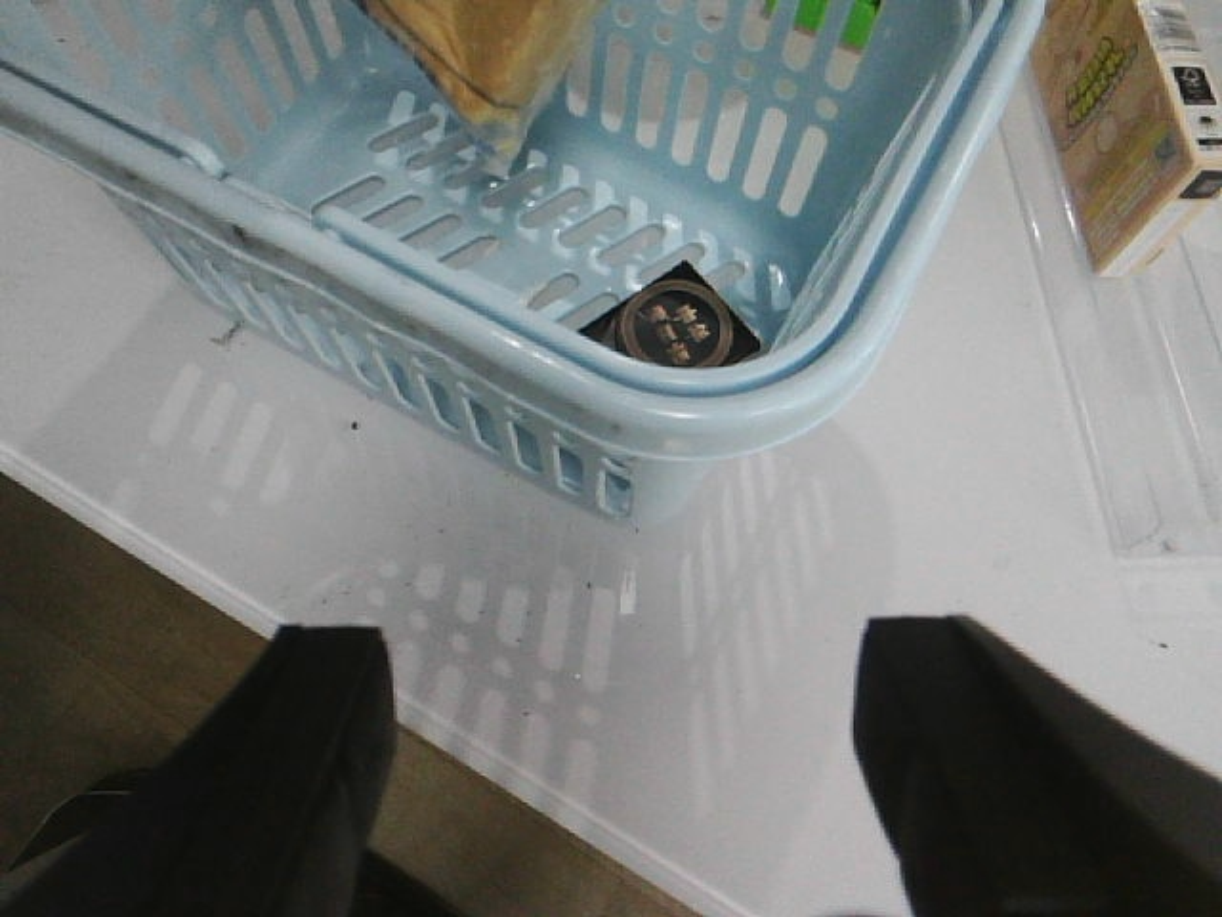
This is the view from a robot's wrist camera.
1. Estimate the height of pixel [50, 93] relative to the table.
18.5 cm
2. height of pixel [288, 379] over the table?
0.0 cm
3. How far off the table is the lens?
38.8 cm
